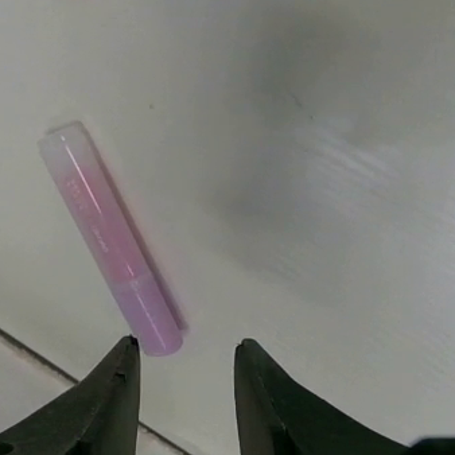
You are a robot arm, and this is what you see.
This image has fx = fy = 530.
(1) How much length does the pale purple highlighter have?
Solution: roughly 11.5 cm
(2) Can you tell how far the pale purple highlighter is from the camera?
Solution: roughly 22.5 cm
(3) Does the pale purple highlighter measure less than 1 cm from side to side? (yes/no)
Solution: no
